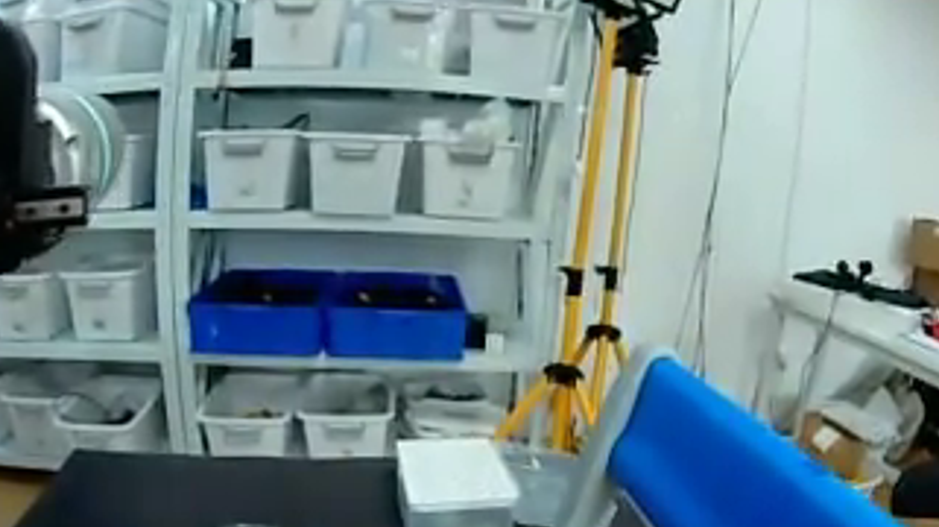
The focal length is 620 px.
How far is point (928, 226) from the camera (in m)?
2.58
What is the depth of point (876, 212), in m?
2.74
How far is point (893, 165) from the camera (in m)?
2.68
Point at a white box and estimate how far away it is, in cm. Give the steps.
Location: (454, 499)
Edge pixels: (398, 502), (518, 490)
Size in pixels = sqrt((518 - 398)^2 + (502 - 490)^2) = 121 px
Actual size ≈ 11.3 cm
Distance = focal length * actual size / size in pixels = 620 * 11.3 / 121 = 57.9 cm
